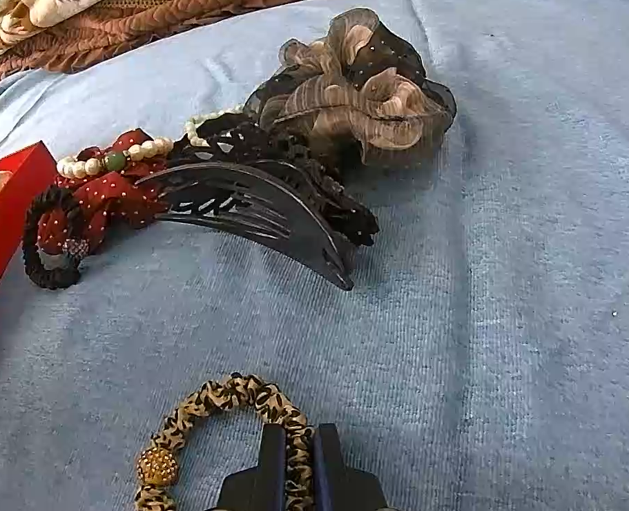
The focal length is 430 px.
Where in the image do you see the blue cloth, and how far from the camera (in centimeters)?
[577, 298], 12.7 centimeters

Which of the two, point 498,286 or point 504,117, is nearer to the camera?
point 498,286

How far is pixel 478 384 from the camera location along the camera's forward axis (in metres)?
0.117

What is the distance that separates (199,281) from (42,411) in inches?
3.57

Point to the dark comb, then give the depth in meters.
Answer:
[273,208], 0.154 meters

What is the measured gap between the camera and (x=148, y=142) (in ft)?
0.719

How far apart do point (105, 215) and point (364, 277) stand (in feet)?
0.442

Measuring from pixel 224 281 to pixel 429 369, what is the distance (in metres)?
0.089

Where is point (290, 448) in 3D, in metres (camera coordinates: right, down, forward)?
(-0.007, 0.056, 0.115)

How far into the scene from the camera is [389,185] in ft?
0.606

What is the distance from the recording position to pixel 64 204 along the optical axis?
192mm

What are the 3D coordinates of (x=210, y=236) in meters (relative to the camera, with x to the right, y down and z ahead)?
(-0.047, -0.009, 0.191)

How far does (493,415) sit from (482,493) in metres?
0.024

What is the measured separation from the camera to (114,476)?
0.119 meters

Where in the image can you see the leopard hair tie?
(225,402)

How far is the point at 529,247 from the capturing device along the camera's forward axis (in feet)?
0.480

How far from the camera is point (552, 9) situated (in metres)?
0.299

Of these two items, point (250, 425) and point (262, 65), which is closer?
point (250, 425)

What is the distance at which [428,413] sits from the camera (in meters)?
0.115
